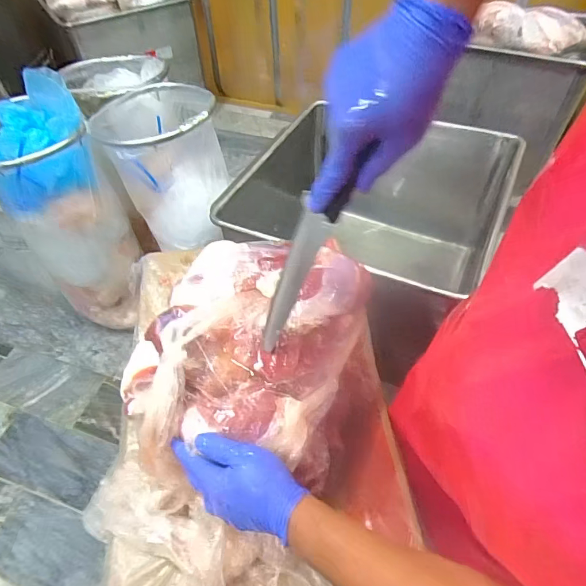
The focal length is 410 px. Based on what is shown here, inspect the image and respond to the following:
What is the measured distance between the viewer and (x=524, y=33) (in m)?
1.421

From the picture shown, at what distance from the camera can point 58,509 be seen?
115.6 cm

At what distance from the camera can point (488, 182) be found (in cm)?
124.8

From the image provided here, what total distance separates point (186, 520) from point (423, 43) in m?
0.544

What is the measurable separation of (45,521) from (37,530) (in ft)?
0.079

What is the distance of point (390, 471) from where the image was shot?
56.6 cm

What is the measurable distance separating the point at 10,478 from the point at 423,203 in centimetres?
149.5

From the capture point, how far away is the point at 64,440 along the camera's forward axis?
126.6cm

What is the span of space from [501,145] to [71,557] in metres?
1.623

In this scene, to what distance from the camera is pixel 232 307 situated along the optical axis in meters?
0.530

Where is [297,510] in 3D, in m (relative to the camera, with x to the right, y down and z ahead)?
(0.005, 0.202, 0.385)

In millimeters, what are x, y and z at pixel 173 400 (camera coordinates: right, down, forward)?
(-134, 121, 465)

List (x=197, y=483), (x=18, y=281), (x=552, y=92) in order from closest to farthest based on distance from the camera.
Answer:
(x=197, y=483) → (x=552, y=92) → (x=18, y=281)

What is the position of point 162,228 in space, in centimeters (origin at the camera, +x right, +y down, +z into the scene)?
(-39.2, -19.4, 123.9)

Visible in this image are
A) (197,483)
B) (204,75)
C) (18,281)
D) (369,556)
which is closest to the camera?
(369,556)

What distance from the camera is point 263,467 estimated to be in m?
0.424

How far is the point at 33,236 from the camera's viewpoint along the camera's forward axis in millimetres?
1145

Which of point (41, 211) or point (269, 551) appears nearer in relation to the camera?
point (269, 551)

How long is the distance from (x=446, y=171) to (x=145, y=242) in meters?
1.086

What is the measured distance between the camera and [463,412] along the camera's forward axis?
0.274 m

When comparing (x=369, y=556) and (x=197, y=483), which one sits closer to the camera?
(x=369, y=556)

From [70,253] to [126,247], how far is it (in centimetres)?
16.4

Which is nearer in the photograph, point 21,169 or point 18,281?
point 21,169
